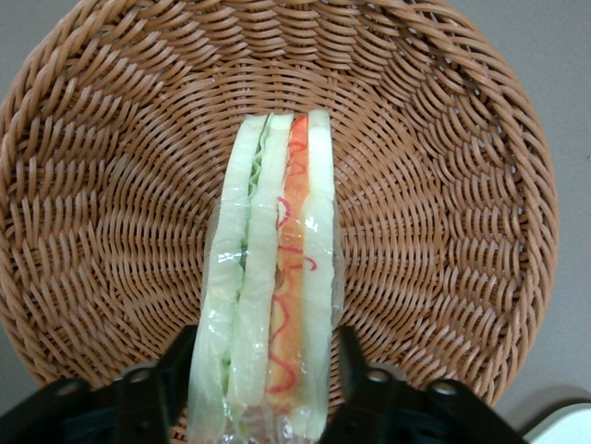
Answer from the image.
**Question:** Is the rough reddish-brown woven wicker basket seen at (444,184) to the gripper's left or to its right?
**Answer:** right

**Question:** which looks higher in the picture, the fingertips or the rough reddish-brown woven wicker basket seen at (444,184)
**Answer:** the rough reddish-brown woven wicker basket seen at (444,184)

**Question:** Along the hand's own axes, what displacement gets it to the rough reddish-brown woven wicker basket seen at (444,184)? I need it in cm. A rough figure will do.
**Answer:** right by 10 cm, up by 7 cm and forward by 6 cm

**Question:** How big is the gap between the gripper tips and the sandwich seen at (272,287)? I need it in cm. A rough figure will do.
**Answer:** 4 cm

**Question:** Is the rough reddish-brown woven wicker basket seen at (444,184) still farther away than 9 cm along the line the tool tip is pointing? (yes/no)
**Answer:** no

